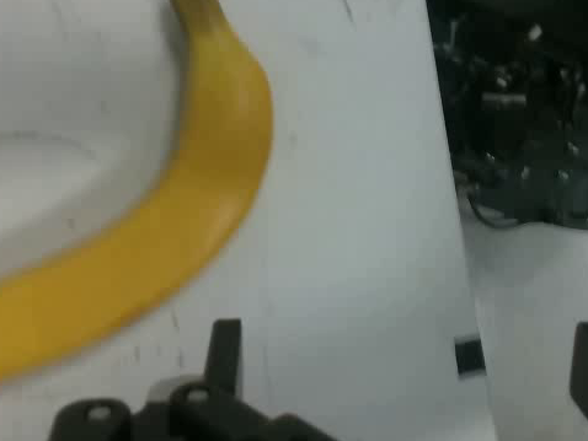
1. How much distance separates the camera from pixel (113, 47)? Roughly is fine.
0.29 metres
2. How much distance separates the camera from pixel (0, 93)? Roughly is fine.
0.27 metres
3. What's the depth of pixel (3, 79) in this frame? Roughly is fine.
0.27 metres
